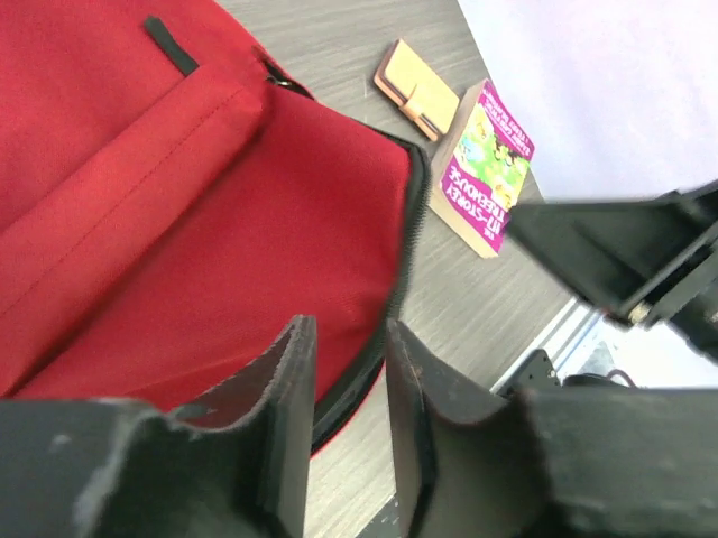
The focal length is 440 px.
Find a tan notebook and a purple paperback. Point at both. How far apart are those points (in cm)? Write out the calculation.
Tan notebook: at (417, 89), depth ≈ 50.7 cm
Purple paperback: at (482, 168), depth ≈ 54.7 cm
Offset in the image plane ≈ 11.9 cm
Depth offset = 54.7 − 50.7 = 4.0 cm
Total distance = √(offset in the image plane² + depth offset²) = √(11.9² + 4.0²) = 12.6 cm
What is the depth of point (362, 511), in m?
0.41
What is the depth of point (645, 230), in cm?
22.2
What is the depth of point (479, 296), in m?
0.55
